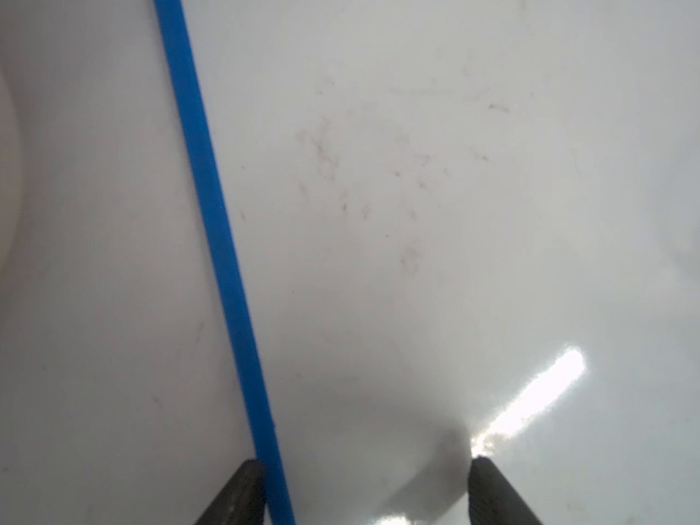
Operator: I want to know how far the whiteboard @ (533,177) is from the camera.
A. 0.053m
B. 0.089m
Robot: B
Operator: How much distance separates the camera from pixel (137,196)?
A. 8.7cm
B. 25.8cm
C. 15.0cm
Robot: A
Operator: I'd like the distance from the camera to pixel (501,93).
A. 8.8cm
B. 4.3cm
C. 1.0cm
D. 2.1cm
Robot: A
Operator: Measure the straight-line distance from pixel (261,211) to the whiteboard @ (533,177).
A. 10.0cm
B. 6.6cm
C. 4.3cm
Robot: B
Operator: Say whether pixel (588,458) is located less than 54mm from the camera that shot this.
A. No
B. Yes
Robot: A
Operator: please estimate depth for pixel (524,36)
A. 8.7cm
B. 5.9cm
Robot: A
